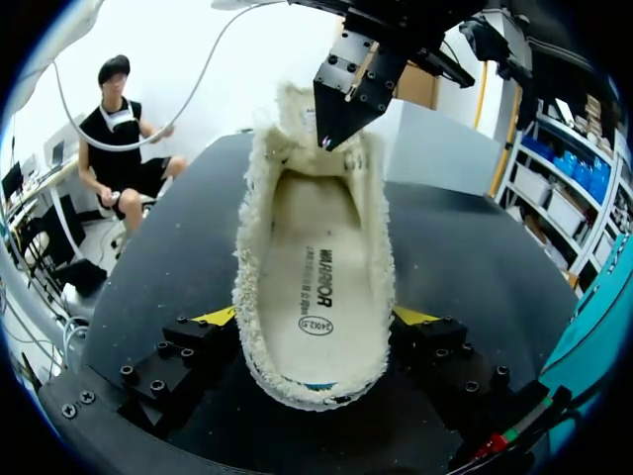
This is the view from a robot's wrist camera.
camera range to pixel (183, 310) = 11.6 centimetres.
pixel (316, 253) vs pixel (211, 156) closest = Pixel (316, 253).
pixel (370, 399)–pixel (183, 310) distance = 13.1 centimetres.
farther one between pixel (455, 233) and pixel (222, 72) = Pixel (222, 72).
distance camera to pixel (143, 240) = 16.3 centimetres.
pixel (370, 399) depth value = 8.7 centimetres.
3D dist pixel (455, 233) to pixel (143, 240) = 36.7 centimetres.
